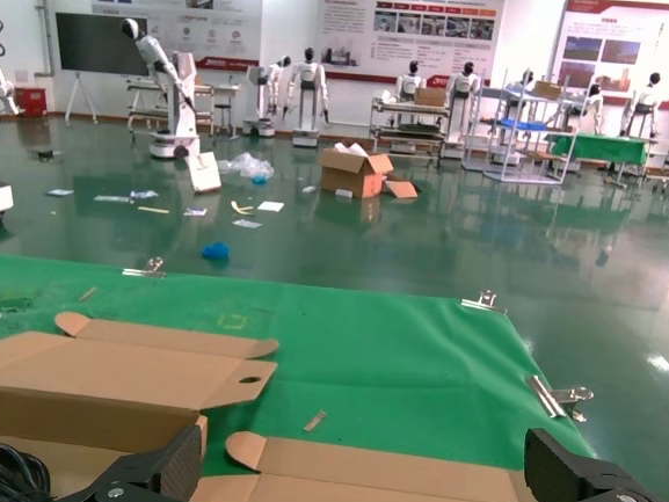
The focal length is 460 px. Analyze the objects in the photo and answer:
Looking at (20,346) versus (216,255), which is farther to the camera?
(216,255)

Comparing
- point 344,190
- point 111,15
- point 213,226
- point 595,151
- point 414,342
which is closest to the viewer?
point 414,342

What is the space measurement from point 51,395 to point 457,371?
0.458m

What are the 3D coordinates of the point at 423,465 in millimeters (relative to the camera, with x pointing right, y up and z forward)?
(86, -207, 438)

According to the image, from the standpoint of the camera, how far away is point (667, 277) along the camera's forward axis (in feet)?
10.090

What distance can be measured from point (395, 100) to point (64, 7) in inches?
189.66

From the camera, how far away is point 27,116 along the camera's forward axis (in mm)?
6677

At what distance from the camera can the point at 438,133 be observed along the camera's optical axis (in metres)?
5.971

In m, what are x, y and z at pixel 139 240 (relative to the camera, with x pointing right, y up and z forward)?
(-1.262, 0.068, 2.940)

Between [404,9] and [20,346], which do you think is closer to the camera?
[20,346]

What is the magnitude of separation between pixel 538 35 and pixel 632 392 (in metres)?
5.564

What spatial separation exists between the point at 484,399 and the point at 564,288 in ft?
8.434

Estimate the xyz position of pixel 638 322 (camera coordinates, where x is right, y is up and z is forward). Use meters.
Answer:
(1.638, -0.388, 2.424)

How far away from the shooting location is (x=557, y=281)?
288.5cm

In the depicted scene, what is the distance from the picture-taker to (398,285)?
268.4 cm

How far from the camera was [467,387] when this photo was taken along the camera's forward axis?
0.563 metres

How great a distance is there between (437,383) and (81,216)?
3.360 metres

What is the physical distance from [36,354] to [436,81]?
6.469 metres

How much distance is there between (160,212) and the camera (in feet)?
11.474

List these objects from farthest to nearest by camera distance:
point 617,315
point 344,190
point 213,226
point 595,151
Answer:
point 595,151, point 344,190, point 213,226, point 617,315

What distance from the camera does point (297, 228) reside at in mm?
3435

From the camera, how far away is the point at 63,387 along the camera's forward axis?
17.13 inches

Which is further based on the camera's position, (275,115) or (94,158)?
(275,115)
